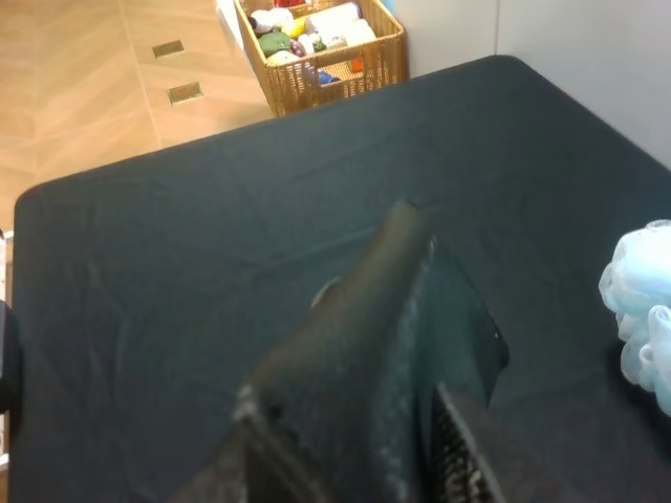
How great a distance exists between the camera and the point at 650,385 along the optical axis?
1.308ft

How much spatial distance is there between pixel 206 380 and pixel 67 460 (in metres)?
0.104

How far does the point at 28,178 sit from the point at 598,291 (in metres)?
1.895

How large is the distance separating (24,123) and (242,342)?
204.6 cm

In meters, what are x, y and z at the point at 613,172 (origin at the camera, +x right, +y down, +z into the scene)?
(0.252, -0.073, 0.589)

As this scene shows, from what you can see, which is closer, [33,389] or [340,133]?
[33,389]

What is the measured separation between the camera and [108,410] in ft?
1.519

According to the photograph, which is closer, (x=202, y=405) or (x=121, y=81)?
(x=202, y=405)

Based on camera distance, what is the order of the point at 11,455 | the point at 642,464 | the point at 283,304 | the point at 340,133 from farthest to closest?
the point at 340,133 > the point at 283,304 > the point at 11,455 > the point at 642,464

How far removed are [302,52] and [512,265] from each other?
994 millimetres

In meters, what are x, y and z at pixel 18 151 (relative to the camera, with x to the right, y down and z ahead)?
(-1.034, -0.327, 2.089)

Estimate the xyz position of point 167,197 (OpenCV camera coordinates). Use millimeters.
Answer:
(-167, -54, 628)

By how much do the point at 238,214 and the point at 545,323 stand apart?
291mm

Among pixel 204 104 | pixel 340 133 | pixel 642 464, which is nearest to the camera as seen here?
pixel 642 464

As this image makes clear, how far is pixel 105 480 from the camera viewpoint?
1.394 ft

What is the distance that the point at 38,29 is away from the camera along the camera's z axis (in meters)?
2.704

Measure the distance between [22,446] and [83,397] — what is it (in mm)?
50

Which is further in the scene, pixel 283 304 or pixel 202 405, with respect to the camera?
pixel 283 304

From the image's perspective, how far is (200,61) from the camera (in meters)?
2.426

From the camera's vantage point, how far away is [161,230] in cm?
59.4

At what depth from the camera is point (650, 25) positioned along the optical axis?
56.8 cm

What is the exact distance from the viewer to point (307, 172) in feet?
2.080

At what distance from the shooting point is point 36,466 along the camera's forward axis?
437 mm
